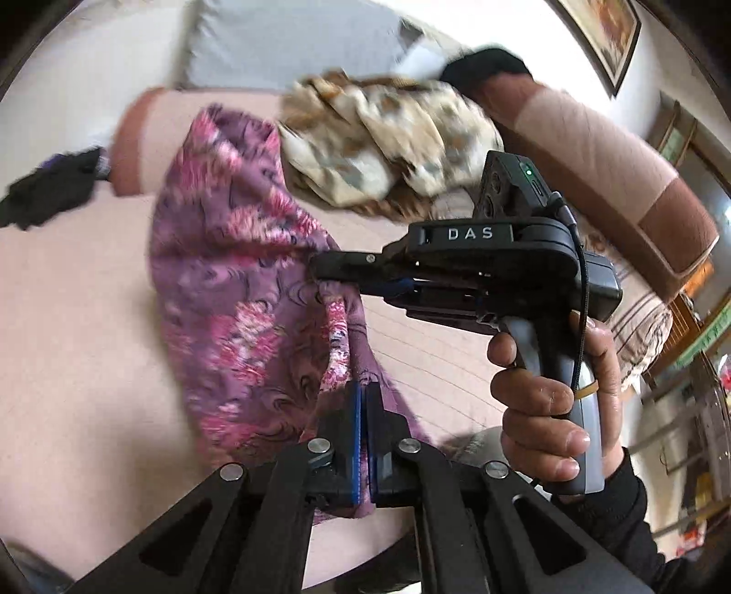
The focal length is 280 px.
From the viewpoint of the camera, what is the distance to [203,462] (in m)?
0.211

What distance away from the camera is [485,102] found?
680 mm

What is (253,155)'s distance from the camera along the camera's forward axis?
163mm

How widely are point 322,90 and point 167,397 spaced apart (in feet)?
1.966

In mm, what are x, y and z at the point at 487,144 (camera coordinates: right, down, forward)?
(286, -384, 509)

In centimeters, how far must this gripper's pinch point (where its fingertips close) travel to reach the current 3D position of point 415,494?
7.0

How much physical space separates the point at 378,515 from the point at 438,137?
620 millimetres

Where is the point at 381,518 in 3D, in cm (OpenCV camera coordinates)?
(2.1, 21.4, 23.9)

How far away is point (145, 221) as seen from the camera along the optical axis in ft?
1.248

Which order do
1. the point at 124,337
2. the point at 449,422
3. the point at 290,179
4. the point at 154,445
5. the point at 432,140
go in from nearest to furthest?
the point at 154,445
the point at 124,337
the point at 449,422
the point at 432,140
the point at 290,179

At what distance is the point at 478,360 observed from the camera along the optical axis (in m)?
0.432

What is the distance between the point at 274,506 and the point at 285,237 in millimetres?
140

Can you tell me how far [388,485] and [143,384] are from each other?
29.4cm

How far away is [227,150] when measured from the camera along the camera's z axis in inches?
5.97

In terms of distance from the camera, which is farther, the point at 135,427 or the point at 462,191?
the point at 462,191

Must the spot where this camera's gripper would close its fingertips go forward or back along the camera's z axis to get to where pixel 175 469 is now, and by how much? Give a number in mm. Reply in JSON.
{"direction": "forward", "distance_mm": 63}

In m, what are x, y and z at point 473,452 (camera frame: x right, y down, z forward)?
(0.141, 0.175, 0.306)

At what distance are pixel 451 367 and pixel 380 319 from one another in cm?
12.9

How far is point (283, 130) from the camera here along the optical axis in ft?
1.608

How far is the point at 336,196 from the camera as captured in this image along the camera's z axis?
0.527 meters

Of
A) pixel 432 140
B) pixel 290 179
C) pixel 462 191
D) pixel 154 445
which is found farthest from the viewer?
pixel 462 191

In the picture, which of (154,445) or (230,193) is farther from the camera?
(154,445)

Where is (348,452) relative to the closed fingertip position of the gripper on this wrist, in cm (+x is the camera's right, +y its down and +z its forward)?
(-0.4, 0.6, -5.4)

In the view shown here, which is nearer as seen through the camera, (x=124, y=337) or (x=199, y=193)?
(x=199, y=193)

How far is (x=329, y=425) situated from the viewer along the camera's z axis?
0.295 ft

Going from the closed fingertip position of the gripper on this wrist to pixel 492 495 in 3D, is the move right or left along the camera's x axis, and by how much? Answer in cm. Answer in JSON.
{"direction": "right", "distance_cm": 3.3}
